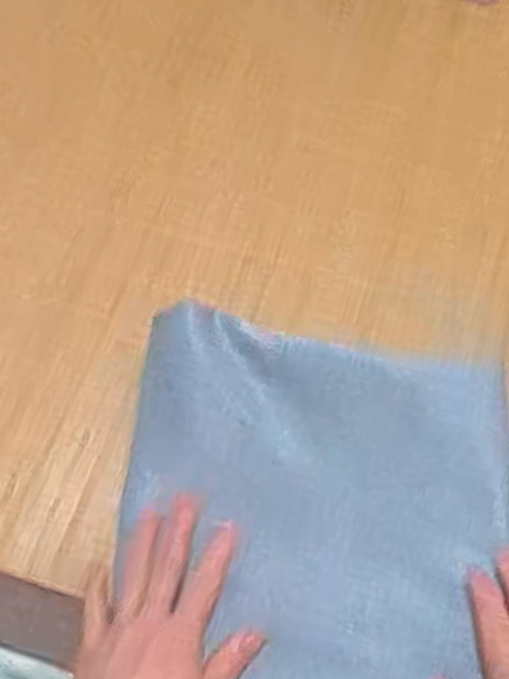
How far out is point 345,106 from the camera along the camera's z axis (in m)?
0.731

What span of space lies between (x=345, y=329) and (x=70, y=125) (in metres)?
0.272

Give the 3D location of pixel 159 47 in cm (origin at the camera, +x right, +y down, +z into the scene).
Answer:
(-7.9, -24.2, 76.4)

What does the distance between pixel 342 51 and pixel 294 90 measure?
5.7 cm

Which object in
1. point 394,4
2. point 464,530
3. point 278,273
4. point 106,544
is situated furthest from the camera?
point 394,4

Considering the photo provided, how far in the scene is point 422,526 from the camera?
1.879ft

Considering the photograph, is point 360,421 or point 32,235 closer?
point 360,421

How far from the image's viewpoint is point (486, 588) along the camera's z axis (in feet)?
1.772

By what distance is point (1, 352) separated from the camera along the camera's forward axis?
0.668m

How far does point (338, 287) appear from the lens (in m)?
0.686

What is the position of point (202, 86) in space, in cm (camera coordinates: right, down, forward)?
(-4.2, -20.5, 74.6)

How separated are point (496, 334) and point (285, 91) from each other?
25.6cm

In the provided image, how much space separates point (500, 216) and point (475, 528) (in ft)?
0.834

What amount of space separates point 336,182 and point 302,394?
0.623 feet

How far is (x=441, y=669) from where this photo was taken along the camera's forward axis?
540mm

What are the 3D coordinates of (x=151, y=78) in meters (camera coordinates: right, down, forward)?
(-0.083, -0.212, 0.750)

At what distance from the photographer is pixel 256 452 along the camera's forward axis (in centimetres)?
60.4

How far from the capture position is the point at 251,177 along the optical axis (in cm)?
71.8

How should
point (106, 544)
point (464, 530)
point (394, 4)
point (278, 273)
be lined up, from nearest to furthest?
point (464, 530) → point (106, 544) → point (278, 273) → point (394, 4)

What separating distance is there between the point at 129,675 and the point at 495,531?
0.741 feet

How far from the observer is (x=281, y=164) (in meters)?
0.718

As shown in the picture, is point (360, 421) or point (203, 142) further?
point (203, 142)

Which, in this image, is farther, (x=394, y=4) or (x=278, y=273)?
(x=394, y=4)
